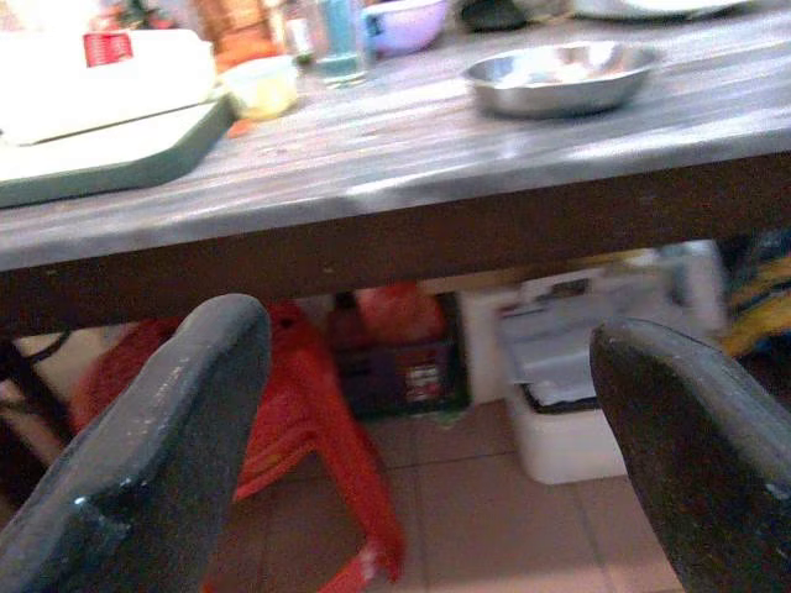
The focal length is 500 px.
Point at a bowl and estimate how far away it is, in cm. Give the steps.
Position in the image: (611, 79)
Edge pixels: (472, 88), (648, 73)
Apparent size = √((648 − 472)² + (88 − 73)²) = 177 px
Physical size ≈ 12.4 cm
Depth = focal length × physical size ÷ apparent size = 500 × 12.4 ÷ 177 = 35.0 cm
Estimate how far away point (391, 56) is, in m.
0.703
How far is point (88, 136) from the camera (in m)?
0.456
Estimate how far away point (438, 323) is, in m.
1.005
